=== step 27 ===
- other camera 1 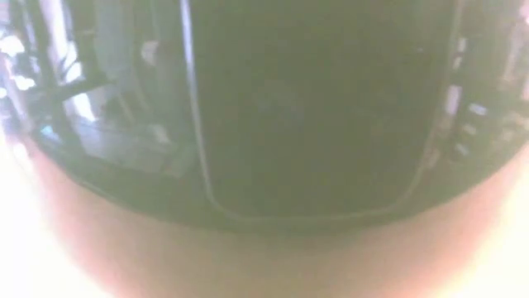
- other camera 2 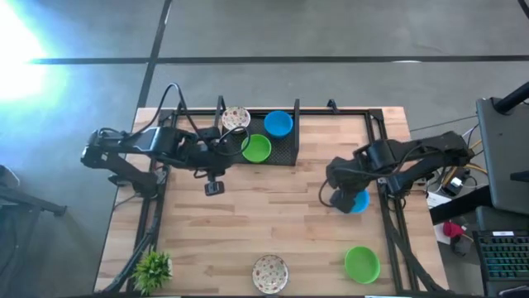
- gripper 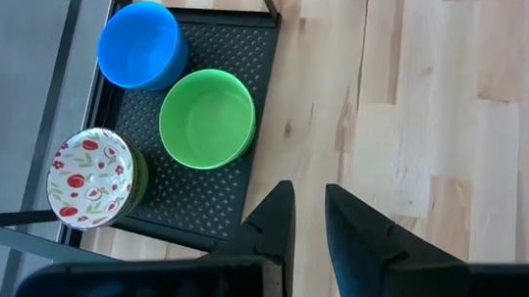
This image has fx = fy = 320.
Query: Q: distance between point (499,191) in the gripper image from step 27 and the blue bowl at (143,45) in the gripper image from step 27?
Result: About 19.3 inches, straight-line.
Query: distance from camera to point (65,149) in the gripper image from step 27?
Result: Looks like 16.0 inches.
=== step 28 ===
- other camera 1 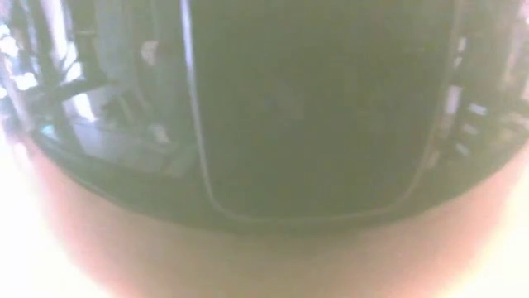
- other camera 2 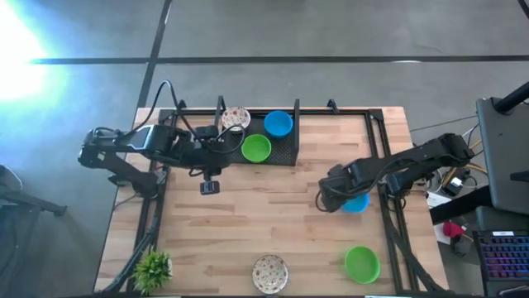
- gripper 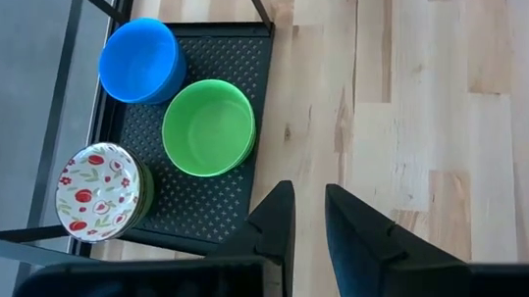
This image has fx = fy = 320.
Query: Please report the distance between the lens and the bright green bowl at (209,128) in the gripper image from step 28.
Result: 17.1 inches, roughly.
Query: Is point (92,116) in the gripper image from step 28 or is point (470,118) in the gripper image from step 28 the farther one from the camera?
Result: It would be point (92,116) in the gripper image from step 28.
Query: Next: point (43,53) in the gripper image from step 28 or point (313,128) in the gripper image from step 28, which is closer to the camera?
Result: Point (313,128) in the gripper image from step 28, it seems.
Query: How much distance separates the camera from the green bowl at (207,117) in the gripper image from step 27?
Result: Estimated at 16.6 inches.
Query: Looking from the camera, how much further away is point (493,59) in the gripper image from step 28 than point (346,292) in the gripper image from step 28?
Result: Around 10.7 inches, I think.
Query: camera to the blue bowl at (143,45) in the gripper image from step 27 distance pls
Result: Maybe 18.3 inches.
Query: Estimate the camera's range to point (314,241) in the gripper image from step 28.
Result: Close to 15.1 inches.
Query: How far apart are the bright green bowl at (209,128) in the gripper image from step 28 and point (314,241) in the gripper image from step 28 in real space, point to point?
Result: It's about 7.9 inches.
